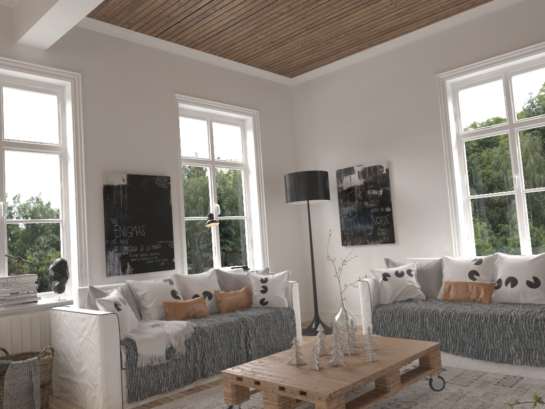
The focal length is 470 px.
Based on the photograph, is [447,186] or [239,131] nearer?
[447,186]

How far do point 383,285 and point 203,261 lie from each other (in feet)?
6.57

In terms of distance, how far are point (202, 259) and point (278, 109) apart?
2.15m

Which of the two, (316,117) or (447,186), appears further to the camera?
(316,117)

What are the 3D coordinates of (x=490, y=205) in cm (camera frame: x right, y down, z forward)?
(214, 1, 463)

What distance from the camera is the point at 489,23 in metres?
4.45

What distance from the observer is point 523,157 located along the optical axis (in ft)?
14.5

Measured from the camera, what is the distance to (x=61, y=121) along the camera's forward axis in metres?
4.13

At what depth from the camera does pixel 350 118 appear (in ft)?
18.2

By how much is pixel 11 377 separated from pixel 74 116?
2148 millimetres

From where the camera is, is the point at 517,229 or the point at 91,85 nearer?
the point at 91,85

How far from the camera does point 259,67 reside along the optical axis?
18.5ft

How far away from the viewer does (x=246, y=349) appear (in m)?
3.81

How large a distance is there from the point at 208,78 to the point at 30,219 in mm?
2355

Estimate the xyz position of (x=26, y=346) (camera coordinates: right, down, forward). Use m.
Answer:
(-1.83, 1.06, 3.52)

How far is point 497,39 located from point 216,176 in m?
3.15

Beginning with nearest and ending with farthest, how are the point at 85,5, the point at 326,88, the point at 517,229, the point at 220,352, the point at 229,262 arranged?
the point at 85,5 → the point at 220,352 → the point at 517,229 → the point at 229,262 → the point at 326,88

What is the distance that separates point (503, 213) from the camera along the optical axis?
4.55 meters

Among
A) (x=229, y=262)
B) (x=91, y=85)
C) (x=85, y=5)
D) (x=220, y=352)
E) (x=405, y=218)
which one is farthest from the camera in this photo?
(x=229, y=262)

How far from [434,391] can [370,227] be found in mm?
2477

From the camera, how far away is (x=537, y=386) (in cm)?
295

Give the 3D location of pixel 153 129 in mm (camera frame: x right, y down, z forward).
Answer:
(-1159, -733, 4597)

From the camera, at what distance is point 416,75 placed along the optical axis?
4.95m
